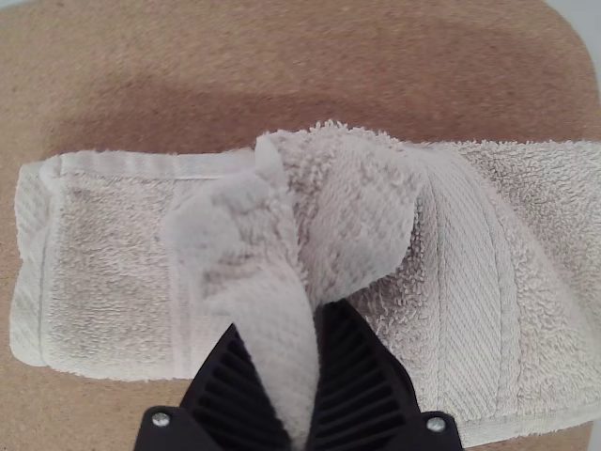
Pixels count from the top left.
In camera coordinates, the point at <541, 111> has a depth of 20.0 centimetres.
The point at <432, 232> sits 16.3 centimetres from the camera.
Measured from the camera, the point at <240, 111> is 20.4 centimetres away.
As the crow flies, the point at <135, 141> to the point at <445, 139> is 12.9 centimetres.
A straight line from the point at <432, 232> to the point at <33, 27> would be 21.7 centimetres long.
A straight line from the point at <115, 53> to the point at <240, 111> would be 6.9 centimetres long.
The distance between the lens and the point at <135, 141> is 20.5 centimetres.
From the lens, the point at <33, 27> is about 21.0 centimetres away.
